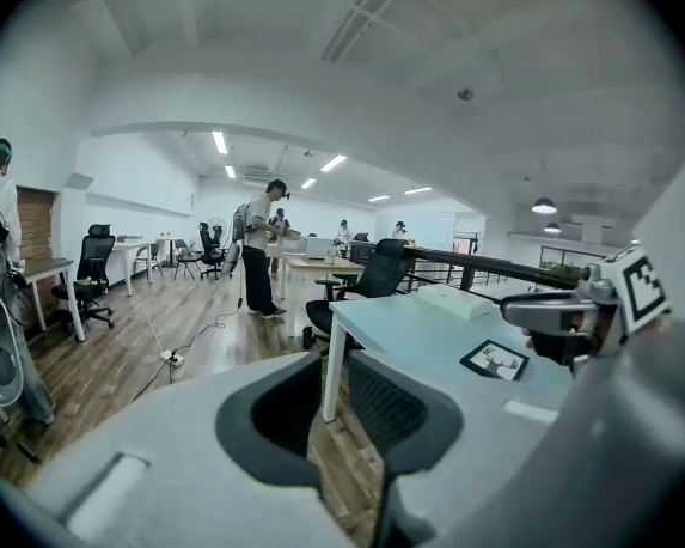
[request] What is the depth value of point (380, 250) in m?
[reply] 1.61
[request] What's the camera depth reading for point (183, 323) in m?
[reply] 1.50
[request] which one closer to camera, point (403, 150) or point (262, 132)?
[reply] point (262, 132)
